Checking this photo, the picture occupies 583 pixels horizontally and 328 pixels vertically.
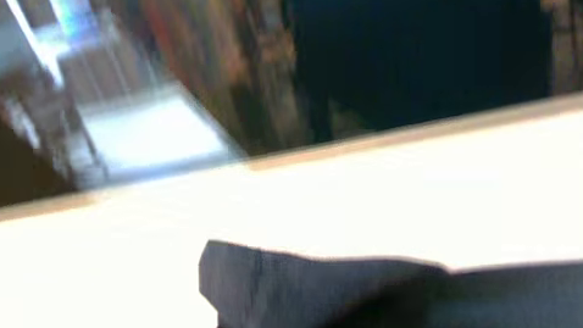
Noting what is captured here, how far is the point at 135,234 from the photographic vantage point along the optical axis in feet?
1.552

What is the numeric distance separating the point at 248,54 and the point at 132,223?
0.244 meters

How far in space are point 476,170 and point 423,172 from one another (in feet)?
0.172

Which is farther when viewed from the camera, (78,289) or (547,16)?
(78,289)

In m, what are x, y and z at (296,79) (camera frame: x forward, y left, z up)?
(0.422, -0.005, 0.090)

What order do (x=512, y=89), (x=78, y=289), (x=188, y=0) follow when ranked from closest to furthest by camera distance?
(x=188, y=0)
(x=512, y=89)
(x=78, y=289)

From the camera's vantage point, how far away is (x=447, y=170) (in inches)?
16.56

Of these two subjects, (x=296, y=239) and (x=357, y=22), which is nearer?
(x=357, y=22)

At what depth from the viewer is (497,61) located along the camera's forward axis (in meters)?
0.408

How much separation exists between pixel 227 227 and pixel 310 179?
114 mm

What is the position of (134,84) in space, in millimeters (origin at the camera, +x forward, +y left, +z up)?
(426, 173, 88)

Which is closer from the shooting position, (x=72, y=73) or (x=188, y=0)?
(x=188, y=0)

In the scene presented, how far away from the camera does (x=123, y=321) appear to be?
544mm

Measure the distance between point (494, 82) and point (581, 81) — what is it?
0.087m

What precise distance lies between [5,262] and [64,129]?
0.686ft

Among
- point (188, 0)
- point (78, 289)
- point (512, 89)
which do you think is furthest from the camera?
point (78, 289)

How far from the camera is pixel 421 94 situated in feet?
1.399

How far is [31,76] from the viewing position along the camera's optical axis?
1.388 feet

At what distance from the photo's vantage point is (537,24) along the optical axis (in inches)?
15.47

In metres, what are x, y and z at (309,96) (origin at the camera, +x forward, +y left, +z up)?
(0.431, -0.019, 0.073)

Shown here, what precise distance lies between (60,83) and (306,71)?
27.5 centimetres

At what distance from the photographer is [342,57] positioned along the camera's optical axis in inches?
16.16

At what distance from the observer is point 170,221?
0.464 m
